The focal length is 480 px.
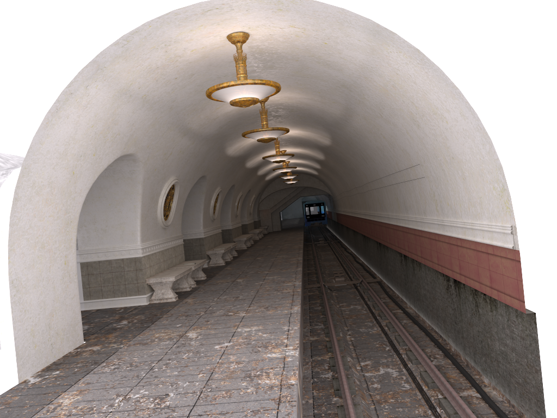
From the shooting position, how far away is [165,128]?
884 centimetres

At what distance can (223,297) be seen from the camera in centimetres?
962

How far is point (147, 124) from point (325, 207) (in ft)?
129

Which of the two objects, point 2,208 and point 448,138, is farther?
point 2,208

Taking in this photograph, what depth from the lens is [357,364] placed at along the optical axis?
829 centimetres

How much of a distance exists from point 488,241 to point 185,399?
396 cm

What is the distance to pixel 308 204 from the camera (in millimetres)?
46816

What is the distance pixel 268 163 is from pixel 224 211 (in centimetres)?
335

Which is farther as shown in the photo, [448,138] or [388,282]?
[388,282]

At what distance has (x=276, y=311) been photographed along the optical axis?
7888mm

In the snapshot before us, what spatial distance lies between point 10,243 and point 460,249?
594 centimetres

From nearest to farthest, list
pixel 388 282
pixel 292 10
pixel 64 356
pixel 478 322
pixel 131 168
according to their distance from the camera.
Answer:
1. pixel 292 10
2. pixel 64 356
3. pixel 478 322
4. pixel 131 168
5. pixel 388 282

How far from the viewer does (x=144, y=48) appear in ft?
19.3

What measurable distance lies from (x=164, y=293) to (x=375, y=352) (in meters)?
4.32

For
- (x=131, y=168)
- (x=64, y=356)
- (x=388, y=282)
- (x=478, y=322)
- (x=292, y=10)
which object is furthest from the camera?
(x=388, y=282)

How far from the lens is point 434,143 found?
22.8 ft

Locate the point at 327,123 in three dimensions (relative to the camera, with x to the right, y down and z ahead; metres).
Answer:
(1.23, -2.13, 12.08)

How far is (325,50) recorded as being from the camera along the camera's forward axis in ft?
22.0

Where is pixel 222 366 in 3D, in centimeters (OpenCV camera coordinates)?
(-61, 173, 531)

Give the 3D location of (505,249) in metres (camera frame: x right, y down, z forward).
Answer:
(2.57, 0.46, 5.48)

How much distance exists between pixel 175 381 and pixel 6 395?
5.92 feet

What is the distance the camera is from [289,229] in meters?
36.1

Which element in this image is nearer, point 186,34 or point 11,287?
point 11,287
